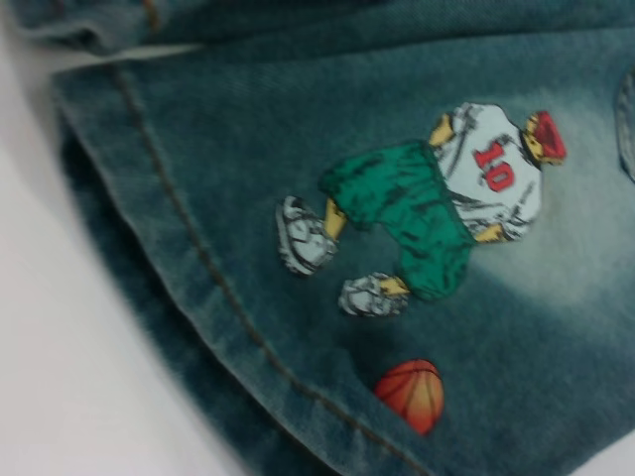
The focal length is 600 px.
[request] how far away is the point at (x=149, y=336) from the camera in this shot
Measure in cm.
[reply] The point at (x=149, y=336) sits about 16.3 cm away.
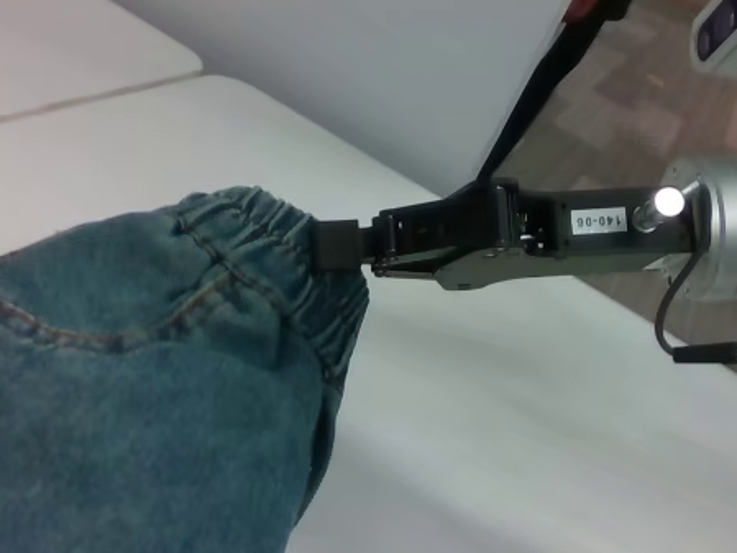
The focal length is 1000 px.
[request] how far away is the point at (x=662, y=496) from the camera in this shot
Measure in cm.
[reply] The point at (x=662, y=496) sits about 47.0 cm away.
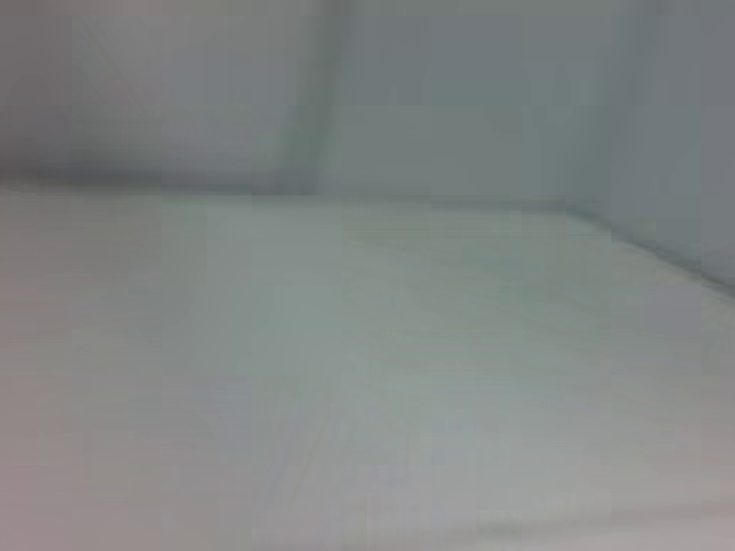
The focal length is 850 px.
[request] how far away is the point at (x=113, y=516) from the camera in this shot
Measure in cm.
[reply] The point at (x=113, y=516) sits about 33.4 cm away.
